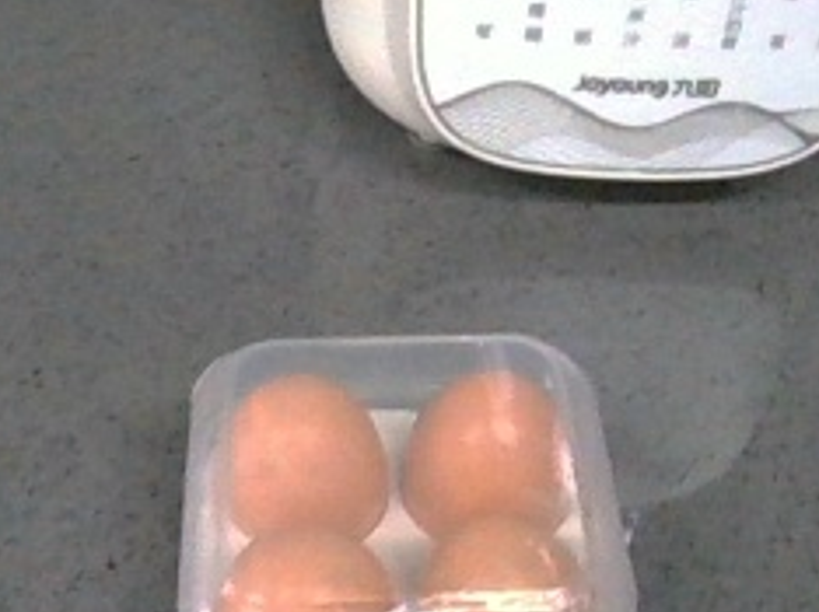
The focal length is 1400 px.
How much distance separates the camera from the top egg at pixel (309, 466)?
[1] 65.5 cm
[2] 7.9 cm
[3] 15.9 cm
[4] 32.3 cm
[4]

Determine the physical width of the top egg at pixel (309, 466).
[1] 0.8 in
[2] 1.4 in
[2]

